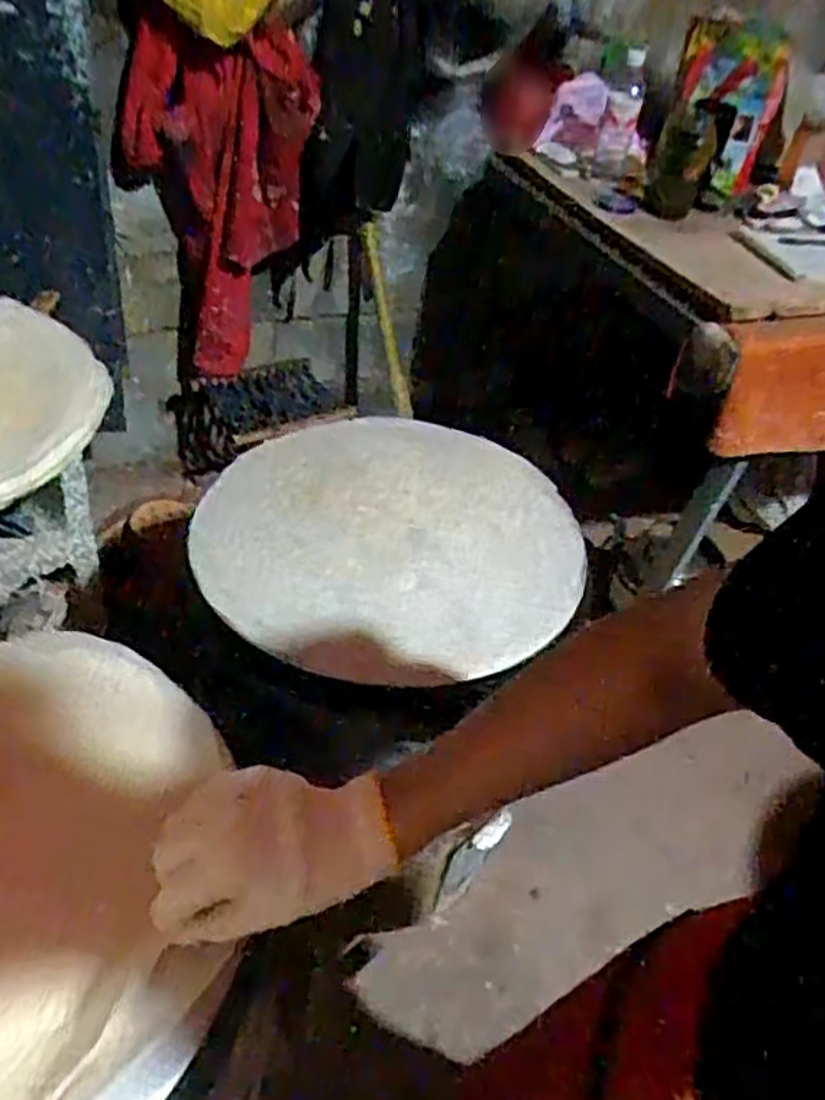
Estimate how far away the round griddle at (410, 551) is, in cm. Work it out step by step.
Edges: (188, 551), (586, 551)
Physical size ≈ 38.5 cm
Apparent size = 586 - 188 = 398 px
Focal length ≈ 820 px
Distance from the camera = focal length * physical size / apparent size = 820 * 38.5 / 398 = 79.3 cm
